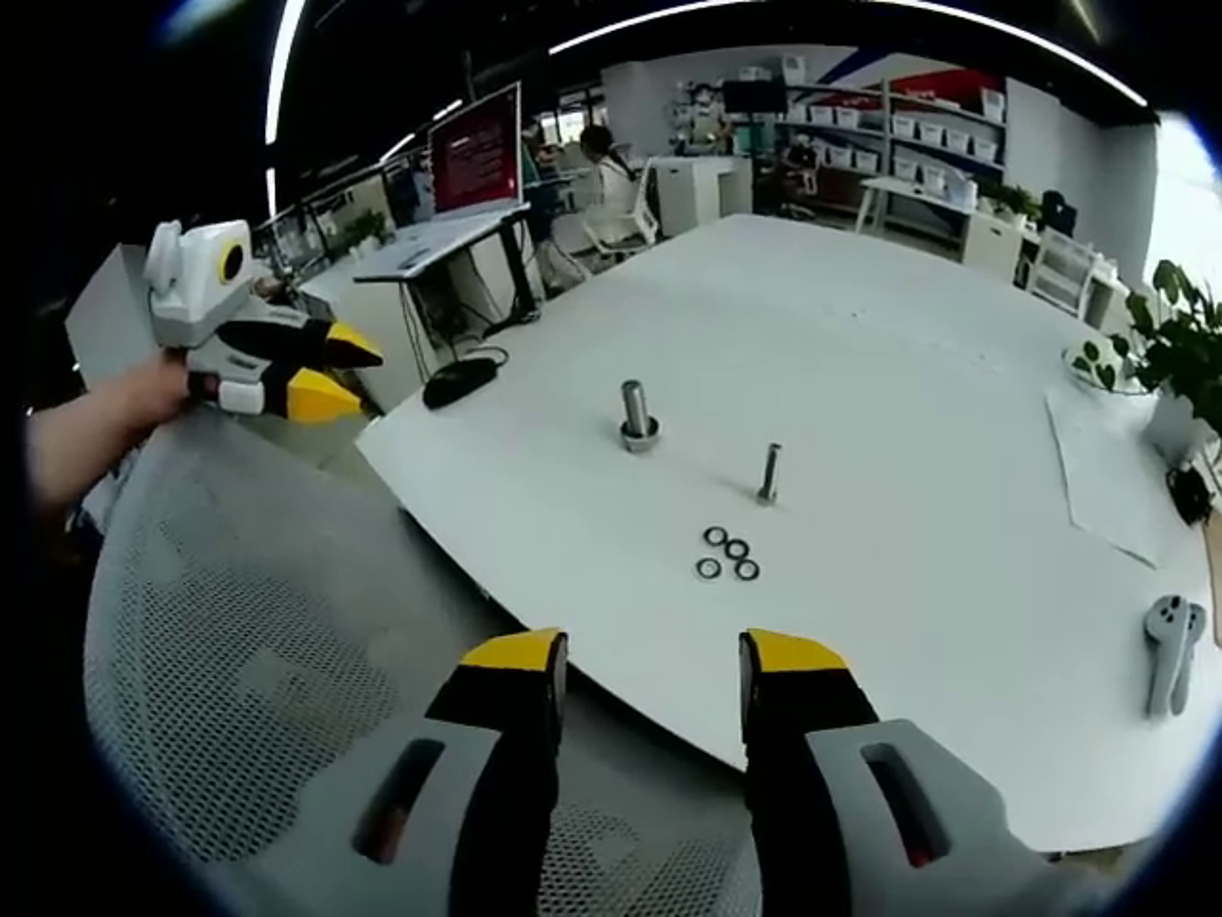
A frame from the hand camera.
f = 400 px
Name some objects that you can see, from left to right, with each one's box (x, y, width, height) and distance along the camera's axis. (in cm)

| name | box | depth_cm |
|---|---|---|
| white desk | [359, 216, 863, 634] | 35.9 |
| black computer mouse | [422, 357, 76, 52] | 50.1 |
| computer monitor | [430, 84, 93, 132] | 57.9 |

